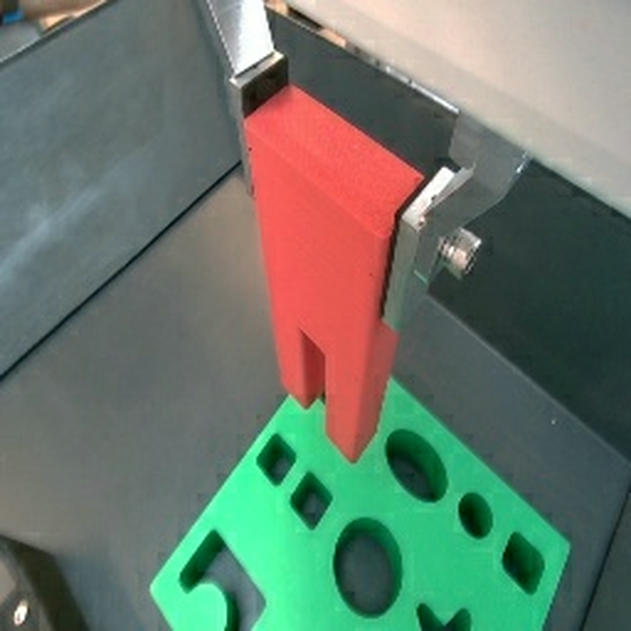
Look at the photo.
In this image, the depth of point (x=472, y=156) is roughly 94 millimetres.
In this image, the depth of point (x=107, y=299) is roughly 464 millimetres.
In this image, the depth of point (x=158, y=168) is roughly 500 millimetres.
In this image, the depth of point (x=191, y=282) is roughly 471 millimetres.
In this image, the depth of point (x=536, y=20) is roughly 62 millimetres.
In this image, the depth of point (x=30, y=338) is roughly 434 millimetres.
